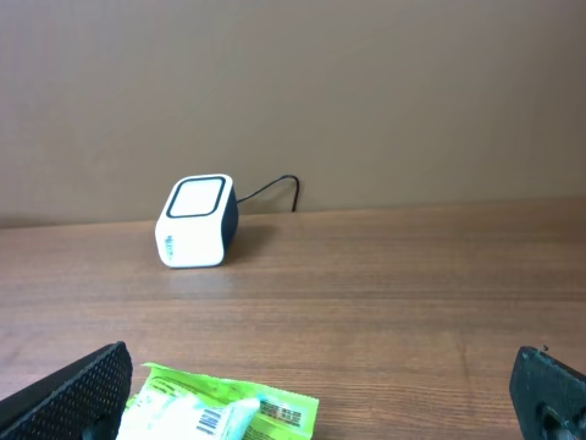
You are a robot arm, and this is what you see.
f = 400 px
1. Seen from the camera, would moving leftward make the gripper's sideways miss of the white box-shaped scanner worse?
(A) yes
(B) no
(B)
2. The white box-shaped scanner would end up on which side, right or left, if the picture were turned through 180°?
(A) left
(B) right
(B)
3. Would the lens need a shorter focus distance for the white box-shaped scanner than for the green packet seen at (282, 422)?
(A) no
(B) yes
(A)
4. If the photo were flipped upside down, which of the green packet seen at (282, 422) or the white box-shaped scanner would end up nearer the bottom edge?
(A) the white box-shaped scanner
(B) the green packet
(A)
